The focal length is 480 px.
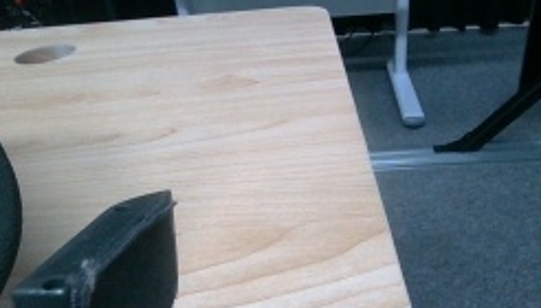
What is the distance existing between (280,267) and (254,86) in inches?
6.99

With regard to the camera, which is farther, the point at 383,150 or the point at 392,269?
the point at 383,150

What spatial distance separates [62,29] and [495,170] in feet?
3.719

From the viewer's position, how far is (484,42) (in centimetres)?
204.4

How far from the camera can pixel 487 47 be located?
1996 millimetres

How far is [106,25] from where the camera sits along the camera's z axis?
508 millimetres

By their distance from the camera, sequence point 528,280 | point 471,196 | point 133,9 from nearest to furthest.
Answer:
point 528,280 → point 471,196 → point 133,9

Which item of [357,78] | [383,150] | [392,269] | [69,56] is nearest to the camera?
[392,269]

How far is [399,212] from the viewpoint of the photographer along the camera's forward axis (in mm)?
1168

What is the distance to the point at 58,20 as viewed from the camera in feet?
6.746

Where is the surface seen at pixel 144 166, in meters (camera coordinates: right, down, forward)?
(-0.066, 0.007, 0.262)

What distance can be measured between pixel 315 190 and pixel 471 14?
2.151 m

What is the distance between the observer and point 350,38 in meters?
2.148

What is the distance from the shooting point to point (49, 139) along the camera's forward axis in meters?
0.300

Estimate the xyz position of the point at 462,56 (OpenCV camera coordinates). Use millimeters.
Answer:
(796, -403, 1945)

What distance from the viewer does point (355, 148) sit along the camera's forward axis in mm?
254

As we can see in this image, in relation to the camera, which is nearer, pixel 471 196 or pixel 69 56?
pixel 69 56

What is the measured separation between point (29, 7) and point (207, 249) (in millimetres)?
2080

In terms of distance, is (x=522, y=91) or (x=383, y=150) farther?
(x=383, y=150)

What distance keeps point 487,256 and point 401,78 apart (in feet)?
2.815

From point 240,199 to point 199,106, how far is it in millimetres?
112

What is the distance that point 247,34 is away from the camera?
43.9cm

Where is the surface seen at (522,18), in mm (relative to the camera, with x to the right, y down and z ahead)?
(1116, -600, 2072)
